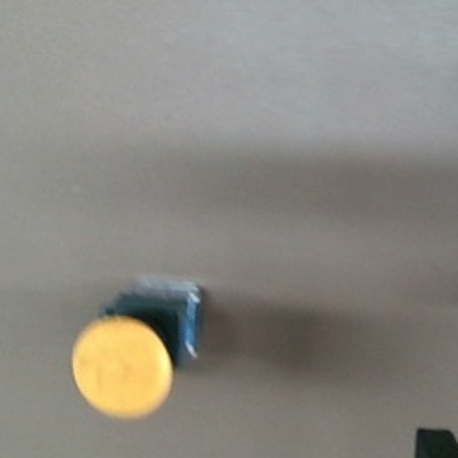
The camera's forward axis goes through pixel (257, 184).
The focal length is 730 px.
**in camera coordinates (x right, y down, z forward), what is the position of the yellow button? use inches.**
[-2.0, 2.6, 10.8]

